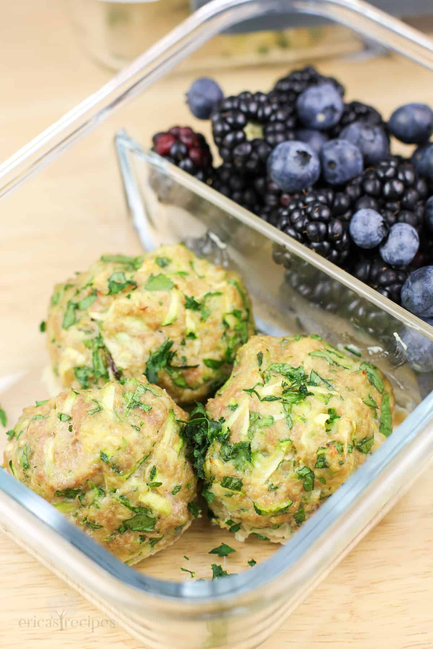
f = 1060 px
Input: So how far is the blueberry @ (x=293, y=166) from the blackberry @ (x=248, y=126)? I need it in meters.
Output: 0.027
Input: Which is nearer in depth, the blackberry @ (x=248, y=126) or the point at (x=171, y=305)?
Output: point at (x=171, y=305)
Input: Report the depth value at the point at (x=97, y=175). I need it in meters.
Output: 0.331
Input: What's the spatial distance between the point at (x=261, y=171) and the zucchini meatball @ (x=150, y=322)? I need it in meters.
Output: 0.065
